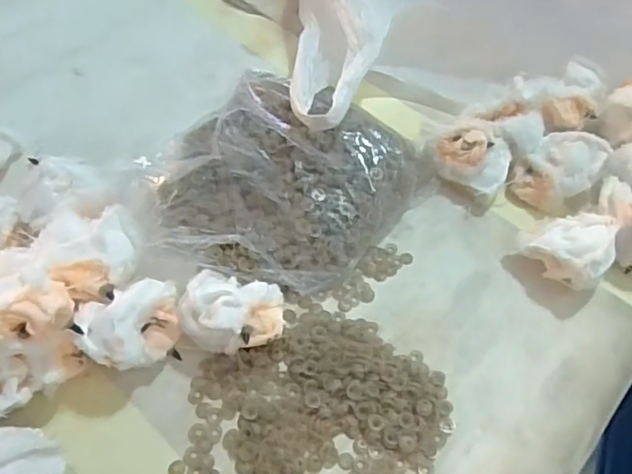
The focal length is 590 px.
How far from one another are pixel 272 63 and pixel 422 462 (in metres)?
0.34

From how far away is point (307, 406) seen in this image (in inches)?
12.94

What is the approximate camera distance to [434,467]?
0.32 meters

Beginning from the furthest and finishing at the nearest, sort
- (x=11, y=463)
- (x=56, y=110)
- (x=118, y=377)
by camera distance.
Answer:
(x=56, y=110) > (x=118, y=377) > (x=11, y=463)

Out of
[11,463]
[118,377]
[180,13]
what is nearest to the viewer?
[11,463]

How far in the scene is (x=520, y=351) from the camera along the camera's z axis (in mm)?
365

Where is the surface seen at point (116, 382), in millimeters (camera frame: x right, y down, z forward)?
(-115, 84, 338)

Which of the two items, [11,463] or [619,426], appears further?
[619,426]

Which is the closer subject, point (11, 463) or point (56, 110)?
point (11, 463)

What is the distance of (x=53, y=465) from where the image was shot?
11.42 inches

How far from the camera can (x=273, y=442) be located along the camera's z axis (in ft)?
1.05

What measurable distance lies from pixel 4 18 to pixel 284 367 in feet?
1.33

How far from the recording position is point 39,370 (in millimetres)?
310

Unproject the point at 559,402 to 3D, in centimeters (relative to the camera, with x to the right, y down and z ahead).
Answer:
(14.0, 9.6, 34.6)

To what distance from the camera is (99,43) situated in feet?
1.68

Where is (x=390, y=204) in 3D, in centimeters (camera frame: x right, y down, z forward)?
(5.0, -2.2, 39.9)

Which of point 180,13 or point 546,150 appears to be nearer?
point 546,150

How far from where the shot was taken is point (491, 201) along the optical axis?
0.43 meters

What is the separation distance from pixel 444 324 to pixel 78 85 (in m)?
0.35

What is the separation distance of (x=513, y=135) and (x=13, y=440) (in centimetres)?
36.2

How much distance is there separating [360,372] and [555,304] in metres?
0.14

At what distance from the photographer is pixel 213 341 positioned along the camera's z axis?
33.1 centimetres

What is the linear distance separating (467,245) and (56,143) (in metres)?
0.32
